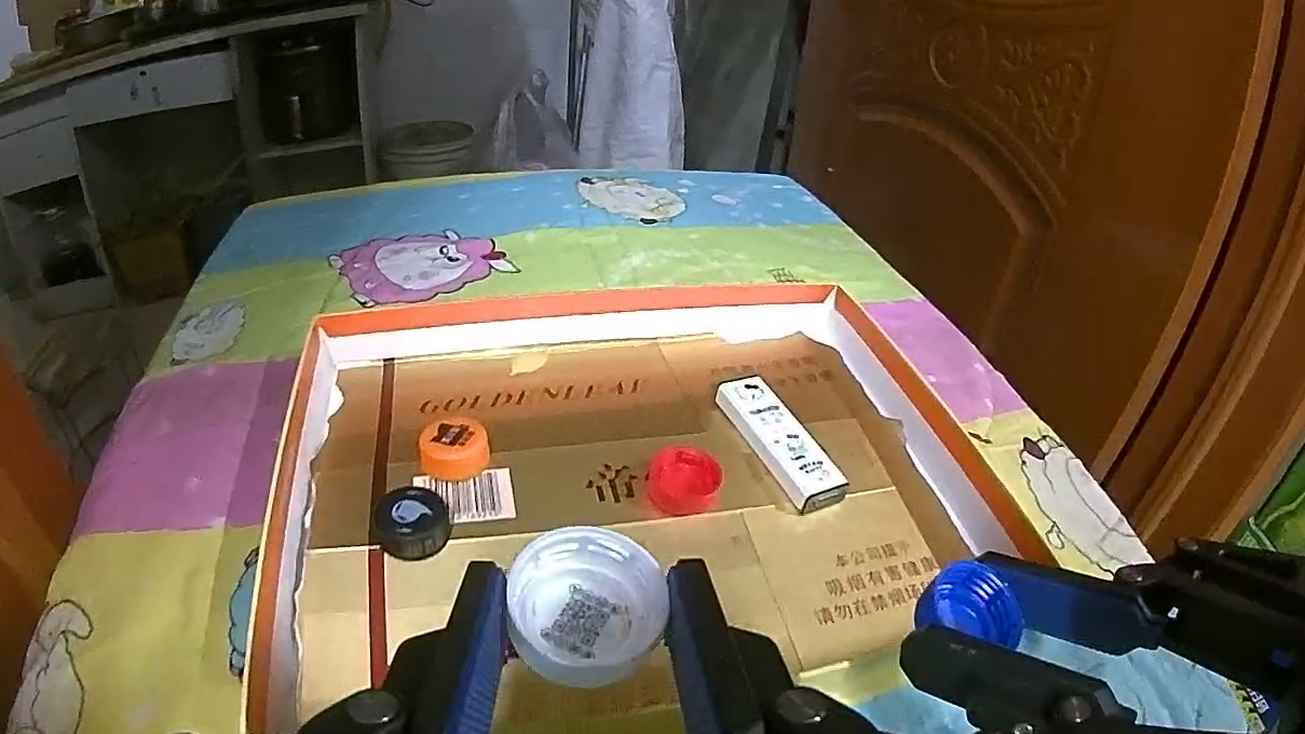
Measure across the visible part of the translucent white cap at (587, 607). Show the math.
Physical size ≈ 3.1 cm
Edge pixels: (587, 527), (587, 687)
Size in pixels = 687 − 527 = 160 px
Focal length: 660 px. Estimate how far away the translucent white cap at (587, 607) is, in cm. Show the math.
Distance = focal length × physical size ÷ size in pixels = 660 × 3.1 ÷ 160 = 12.8 cm
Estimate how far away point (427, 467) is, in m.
0.274
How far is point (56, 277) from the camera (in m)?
1.522
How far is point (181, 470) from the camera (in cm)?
27.7
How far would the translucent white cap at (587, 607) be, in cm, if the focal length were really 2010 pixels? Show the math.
Distance = focal length × physical size ÷ size in pixels = 2010 × 3.1 ÷ 160 = 38.9 cm
